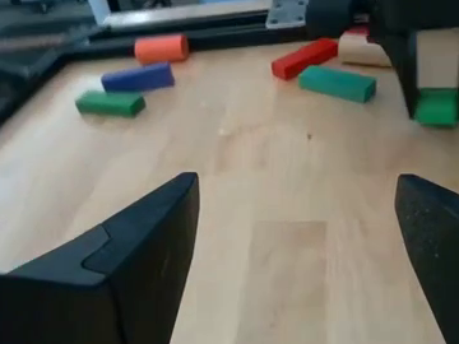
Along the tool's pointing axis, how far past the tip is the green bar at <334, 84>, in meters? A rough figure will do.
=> 0.28 meters
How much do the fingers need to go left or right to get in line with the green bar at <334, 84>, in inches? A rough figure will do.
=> right by 2 inches
